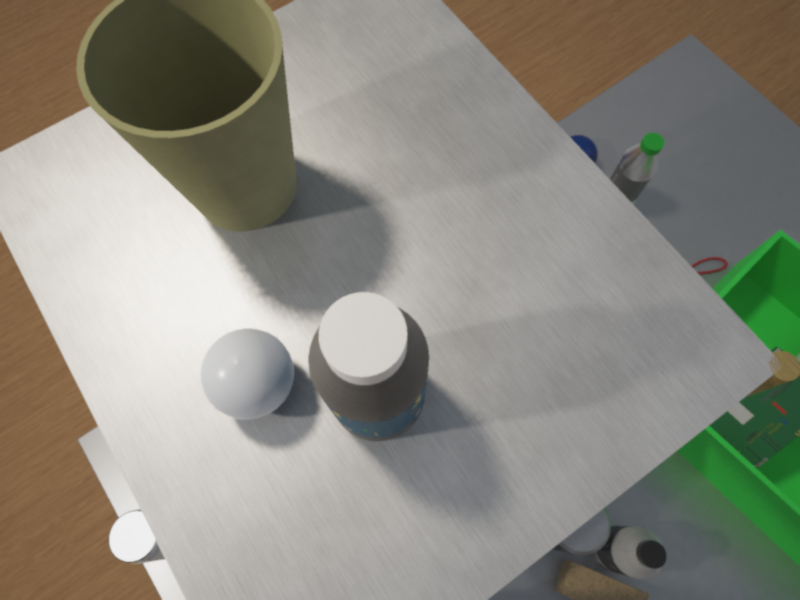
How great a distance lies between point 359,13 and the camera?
1.261 ft

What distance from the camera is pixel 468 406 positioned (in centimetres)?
29.6

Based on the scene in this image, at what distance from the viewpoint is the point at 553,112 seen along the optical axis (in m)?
2.08

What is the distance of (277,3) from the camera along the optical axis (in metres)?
2.27

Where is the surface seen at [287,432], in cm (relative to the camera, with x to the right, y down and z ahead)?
(-5.5, 6.5, 29.3)

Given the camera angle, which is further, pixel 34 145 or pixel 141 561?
pixel 141 561

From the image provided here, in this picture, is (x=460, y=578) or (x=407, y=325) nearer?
(x=407, y=325)

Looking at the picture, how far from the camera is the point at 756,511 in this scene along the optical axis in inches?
30.96

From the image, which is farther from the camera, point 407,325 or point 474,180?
point 474,180

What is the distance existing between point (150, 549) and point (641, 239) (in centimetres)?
63.8

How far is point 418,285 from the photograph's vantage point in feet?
1.05

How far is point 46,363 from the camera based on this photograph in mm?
1792

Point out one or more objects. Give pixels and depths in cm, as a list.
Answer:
- box (593, 585): 75.6 cm

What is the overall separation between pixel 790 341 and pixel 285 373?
89.8 cm

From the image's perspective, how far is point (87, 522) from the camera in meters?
1.63

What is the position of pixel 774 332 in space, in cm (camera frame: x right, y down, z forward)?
(56.9, 4.9, 90.6)

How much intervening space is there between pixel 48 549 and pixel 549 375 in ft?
5.85

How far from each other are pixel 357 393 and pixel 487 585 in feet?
0.40
